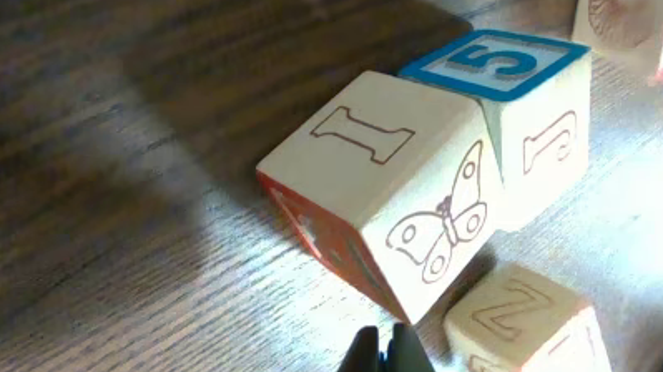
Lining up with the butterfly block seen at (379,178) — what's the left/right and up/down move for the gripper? 1 mm to the left, then 32 mm up
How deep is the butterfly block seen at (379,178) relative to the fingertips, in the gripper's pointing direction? ~5 mm
